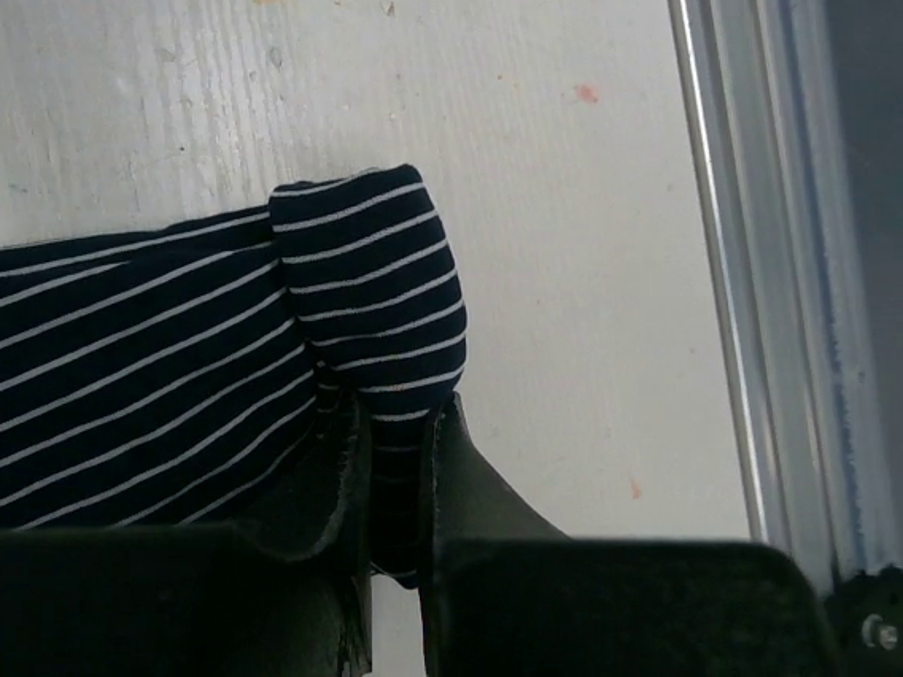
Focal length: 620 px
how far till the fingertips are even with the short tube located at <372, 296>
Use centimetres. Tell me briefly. Still 0.6 cm.
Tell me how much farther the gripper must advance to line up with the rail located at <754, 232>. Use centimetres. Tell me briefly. 9.3 cm ahead.
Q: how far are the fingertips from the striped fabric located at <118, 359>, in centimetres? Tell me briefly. The striped fabric located at <118, 359> is 6.4 cm away.
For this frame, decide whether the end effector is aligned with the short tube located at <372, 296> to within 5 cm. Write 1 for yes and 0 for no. 1
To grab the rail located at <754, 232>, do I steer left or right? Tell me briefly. I'd say right.
